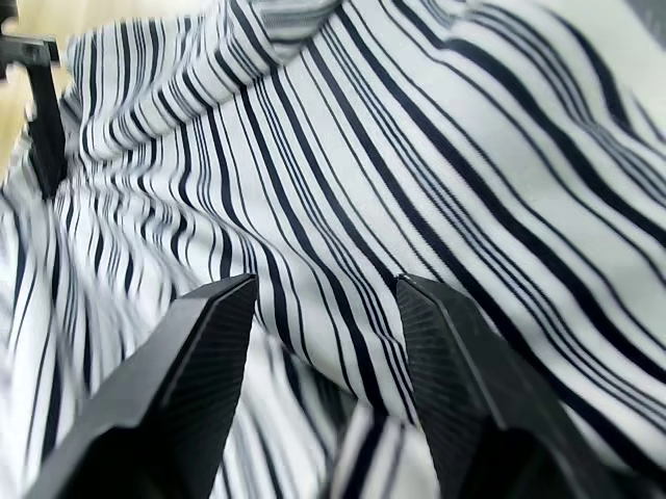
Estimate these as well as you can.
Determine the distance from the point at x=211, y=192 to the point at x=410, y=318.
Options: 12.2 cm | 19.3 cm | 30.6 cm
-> 12.2 cm
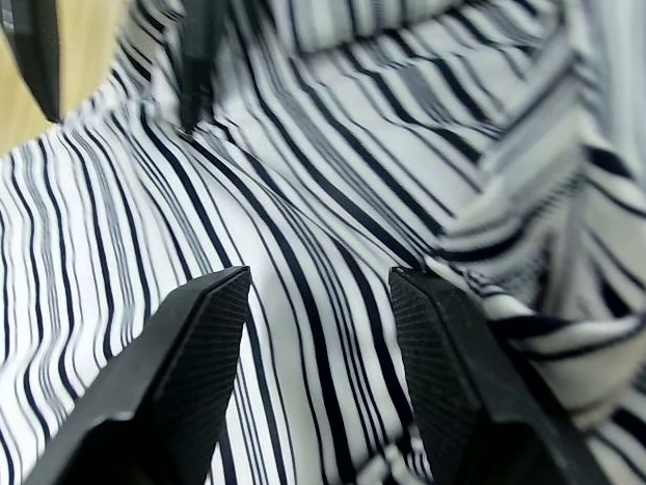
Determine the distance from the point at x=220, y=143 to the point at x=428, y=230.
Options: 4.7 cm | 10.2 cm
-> 10.2 cm
